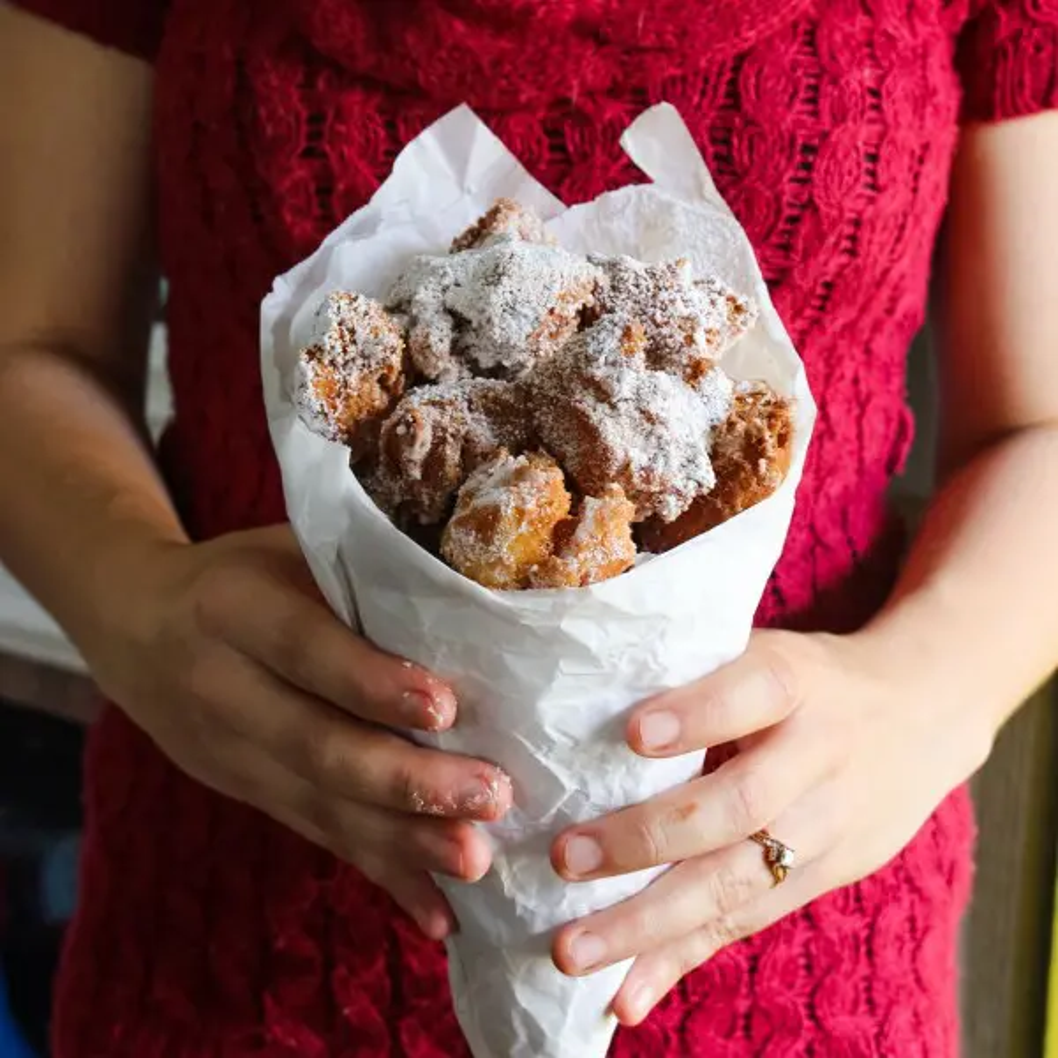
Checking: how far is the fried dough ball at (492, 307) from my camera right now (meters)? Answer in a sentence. From the viewpoint of this photo, the fried dough ball at (492, 307) is 0.518 m away.
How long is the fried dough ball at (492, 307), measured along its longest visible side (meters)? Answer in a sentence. From one end to the other, the fried dough ball at (492, 307) is roughly 0.056 m.
